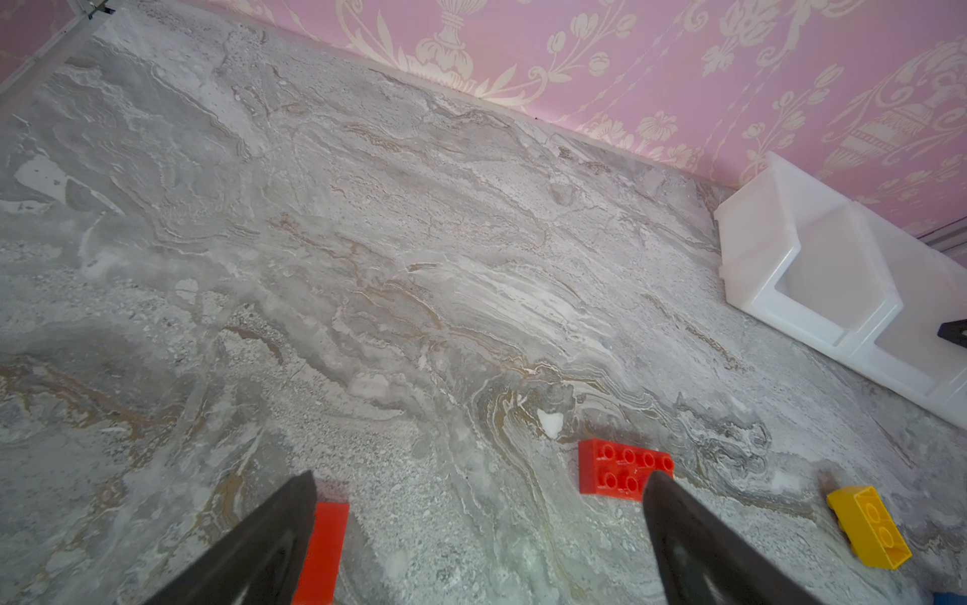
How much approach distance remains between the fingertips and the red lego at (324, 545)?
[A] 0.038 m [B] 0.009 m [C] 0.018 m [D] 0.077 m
[A] 0.038 m
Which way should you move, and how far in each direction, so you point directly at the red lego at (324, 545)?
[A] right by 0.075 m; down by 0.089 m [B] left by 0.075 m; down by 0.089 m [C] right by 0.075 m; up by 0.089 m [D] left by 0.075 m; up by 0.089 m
[B] left by 0.075 m; down by 0.089 m
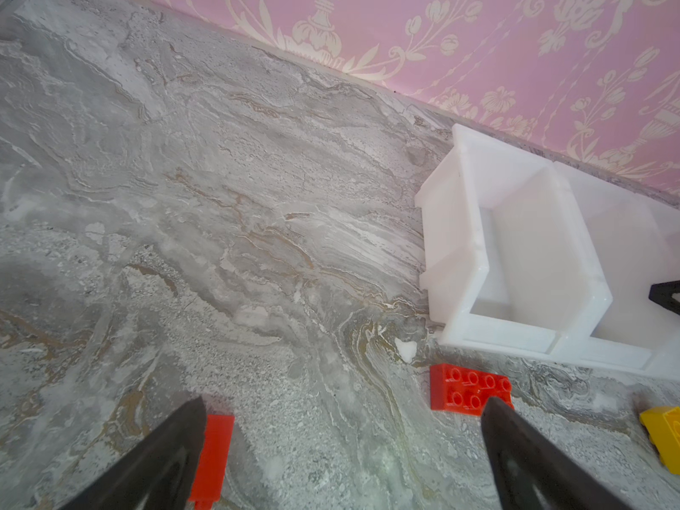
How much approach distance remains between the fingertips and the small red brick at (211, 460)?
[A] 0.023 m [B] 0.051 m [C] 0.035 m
[C] 0.035 m
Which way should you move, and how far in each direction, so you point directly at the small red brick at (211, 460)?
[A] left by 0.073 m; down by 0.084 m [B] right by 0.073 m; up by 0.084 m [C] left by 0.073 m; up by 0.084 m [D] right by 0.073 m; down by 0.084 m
[A] left by 0.073 m; down by 0.084 m
